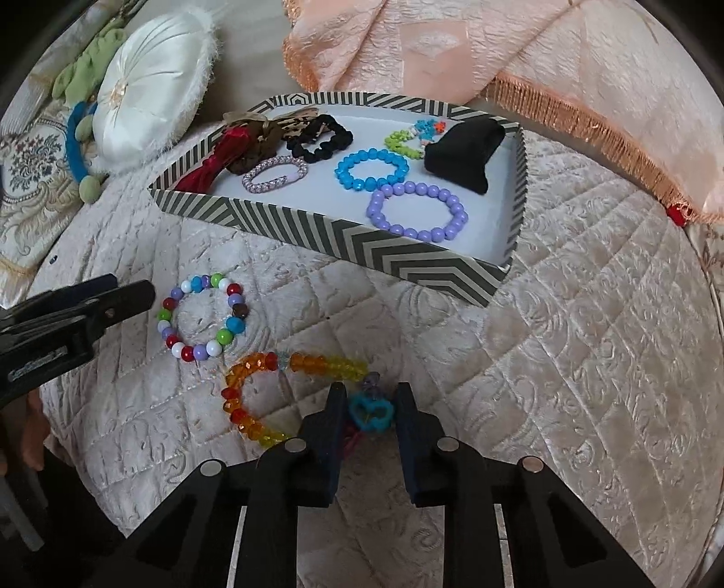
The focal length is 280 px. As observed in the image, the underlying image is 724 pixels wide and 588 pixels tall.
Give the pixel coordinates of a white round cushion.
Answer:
[149,86]

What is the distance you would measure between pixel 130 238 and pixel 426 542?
373mm

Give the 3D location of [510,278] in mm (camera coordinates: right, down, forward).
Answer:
(91, -27, 157)

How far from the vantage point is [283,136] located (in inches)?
9.79

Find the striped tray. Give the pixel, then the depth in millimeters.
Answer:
(289,224), 158 millimeters

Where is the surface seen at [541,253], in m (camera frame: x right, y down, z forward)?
(0.126, -0.048, 0.166)

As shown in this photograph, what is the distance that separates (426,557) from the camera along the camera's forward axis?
0.285ft

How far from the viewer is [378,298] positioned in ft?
0.513

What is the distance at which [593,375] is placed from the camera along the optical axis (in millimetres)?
121

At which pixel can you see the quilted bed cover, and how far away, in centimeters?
(565, 362), 12.7 centimeters

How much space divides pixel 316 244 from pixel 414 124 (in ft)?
0.689

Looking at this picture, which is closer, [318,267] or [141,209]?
[318,267]

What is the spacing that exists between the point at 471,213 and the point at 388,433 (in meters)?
0.157

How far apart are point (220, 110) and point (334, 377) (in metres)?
0.624

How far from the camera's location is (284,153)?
0.799ft

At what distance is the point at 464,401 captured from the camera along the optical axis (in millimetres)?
124

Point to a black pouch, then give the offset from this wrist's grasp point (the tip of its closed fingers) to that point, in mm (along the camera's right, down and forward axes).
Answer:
(466,149), offset (79, -172, 51)

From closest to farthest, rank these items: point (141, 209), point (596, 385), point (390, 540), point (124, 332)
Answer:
point (390, 540) < point (596, 385) < point (124, 332) < point (141, 209)

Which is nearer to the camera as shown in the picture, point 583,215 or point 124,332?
point 124,332

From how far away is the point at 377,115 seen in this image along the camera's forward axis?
26.9 cm

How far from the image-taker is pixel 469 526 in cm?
4.5

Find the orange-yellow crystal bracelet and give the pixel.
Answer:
(253, 394)
